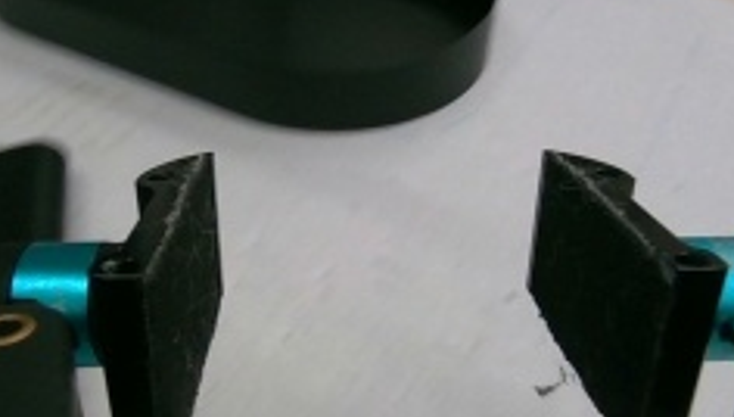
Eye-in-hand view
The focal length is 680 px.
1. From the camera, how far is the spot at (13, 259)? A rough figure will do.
The depth of the spot at (13, 259) is 0.09 meters.
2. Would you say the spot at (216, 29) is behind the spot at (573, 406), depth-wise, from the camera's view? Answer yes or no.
yes
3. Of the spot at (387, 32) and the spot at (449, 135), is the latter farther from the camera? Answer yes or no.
no
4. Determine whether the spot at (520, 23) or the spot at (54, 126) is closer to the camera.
Between the spot at (520, 23) and the spot at (54, 126), the one that comes first in depth is the spot at (54, 126).
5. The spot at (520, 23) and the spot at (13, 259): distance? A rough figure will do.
The segment joining the spot at (520, 23) and the spot at (13, 259) has a length of 0.31 meters.
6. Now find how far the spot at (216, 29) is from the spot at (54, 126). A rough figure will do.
The real-world distance between the spot at (54, 126) and the spot at (216, 29) is approximately 0.10 meters.
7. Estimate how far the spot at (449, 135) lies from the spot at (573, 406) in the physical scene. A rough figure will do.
Between the spot at (573, 406) and the spot at (449, 135), the distance is 0.13 meters.
